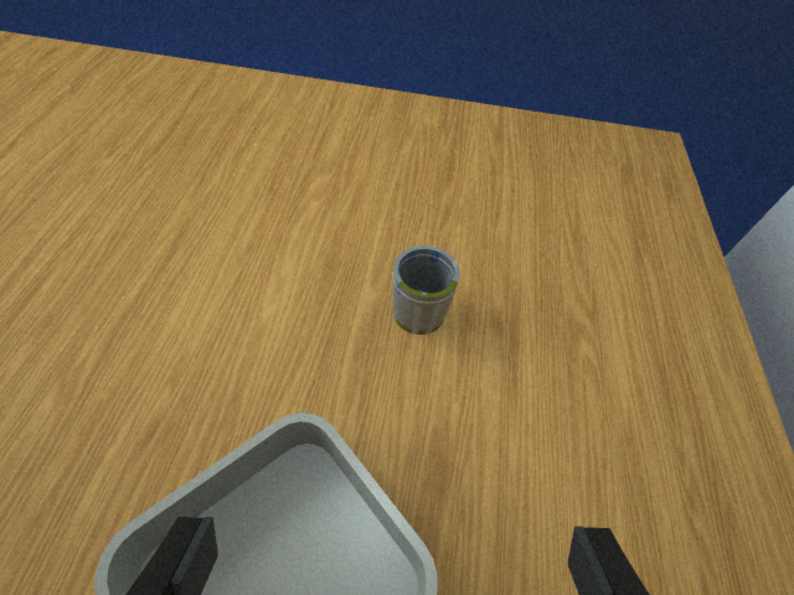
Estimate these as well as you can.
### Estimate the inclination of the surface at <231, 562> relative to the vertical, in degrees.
around 90°

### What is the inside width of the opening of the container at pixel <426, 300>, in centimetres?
around 4.6 centimeters

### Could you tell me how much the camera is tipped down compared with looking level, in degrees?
around 54°

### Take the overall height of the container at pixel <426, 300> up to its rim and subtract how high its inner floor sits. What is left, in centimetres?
around 5.4 centimeters

